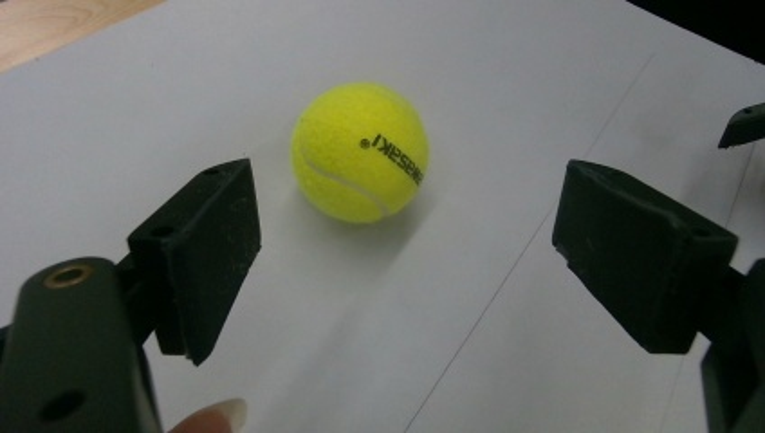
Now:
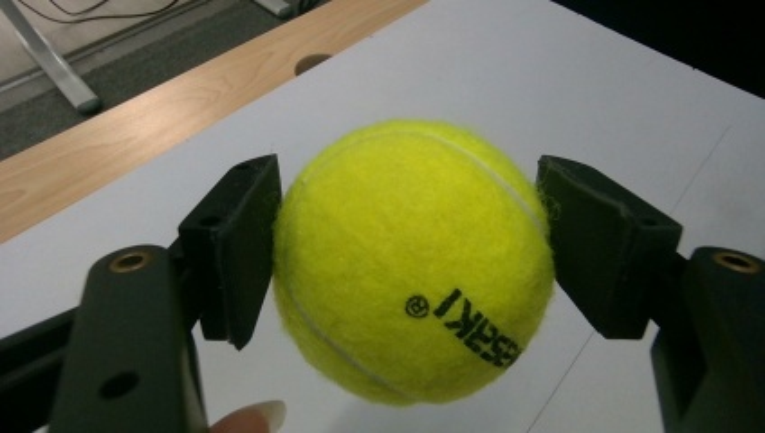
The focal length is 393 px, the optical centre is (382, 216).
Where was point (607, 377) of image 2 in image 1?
[530, 306]
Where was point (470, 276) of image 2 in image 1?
moved
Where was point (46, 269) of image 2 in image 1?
out of view
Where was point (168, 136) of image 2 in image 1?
[18, 59]
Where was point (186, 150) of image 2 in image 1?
[35, 71]
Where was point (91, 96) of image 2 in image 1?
out of view
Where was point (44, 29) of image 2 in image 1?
out of view
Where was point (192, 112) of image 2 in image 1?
[53, 33]
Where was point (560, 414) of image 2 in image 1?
[480, 347]
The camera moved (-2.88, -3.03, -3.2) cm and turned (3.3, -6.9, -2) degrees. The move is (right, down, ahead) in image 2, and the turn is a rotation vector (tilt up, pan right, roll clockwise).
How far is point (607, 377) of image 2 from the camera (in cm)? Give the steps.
In image 1: (530, 306)
Lens distortion: small
Corrected for the turn = (530, 306) rotated by (-3.3, 6.9, 2) degrees = (586, 342)
Disparity in y = 342 - 377 = -35 px
Pixels from centre = 342 - 216 = 126 px
Depth = (focal length × move down - pixels from centre × move ahead) / disparity = (393 × (-3.03) - 126 × (-3.2)) / (-35) = (-1190.79 - (-403.2)) / (-35) = -787.59 / (-35) = 22.5 cm
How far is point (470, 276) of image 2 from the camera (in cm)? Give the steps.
In image 1: it moved, so can't triangulate
Depth ≈ 6.6 cm
